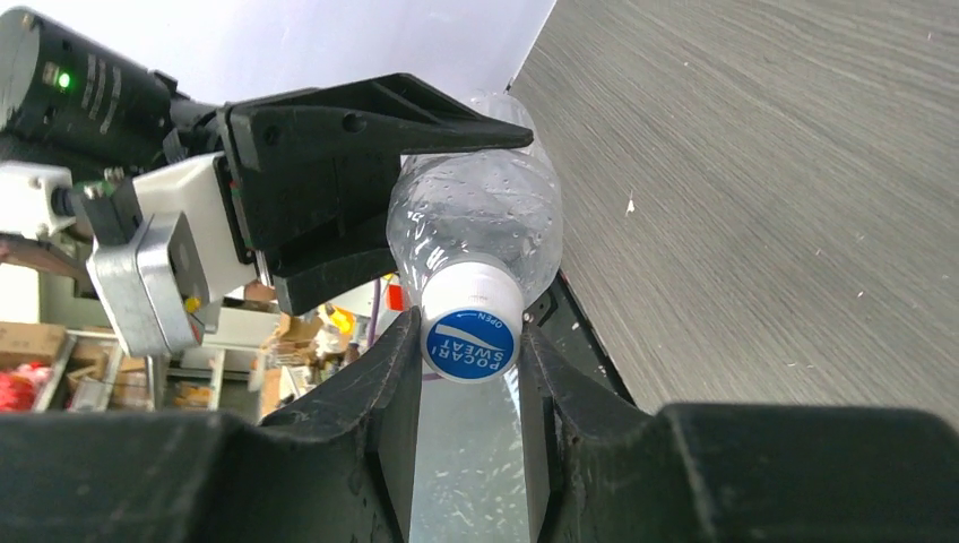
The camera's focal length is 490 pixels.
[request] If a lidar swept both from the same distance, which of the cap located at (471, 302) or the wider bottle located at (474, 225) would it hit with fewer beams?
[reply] The cap
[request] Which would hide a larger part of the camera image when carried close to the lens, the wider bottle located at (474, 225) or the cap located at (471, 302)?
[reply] The wider bottle
